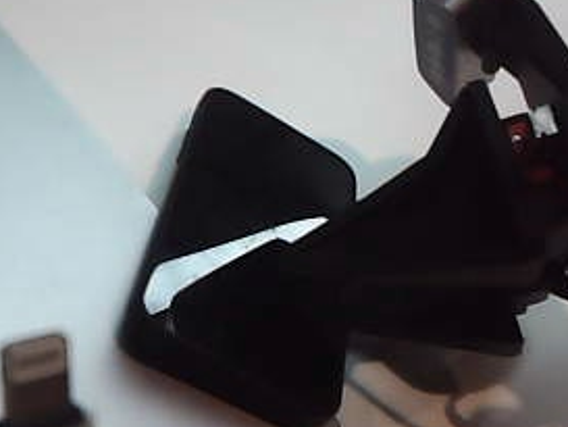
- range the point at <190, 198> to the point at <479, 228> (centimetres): 10.8
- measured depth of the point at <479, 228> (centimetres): 31.0
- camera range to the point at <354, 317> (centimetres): 35.7
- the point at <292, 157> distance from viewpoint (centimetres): 40.8
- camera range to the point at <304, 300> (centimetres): 34.0
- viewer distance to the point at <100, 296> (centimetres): 31.6
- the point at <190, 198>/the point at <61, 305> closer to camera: point at <61, 305>
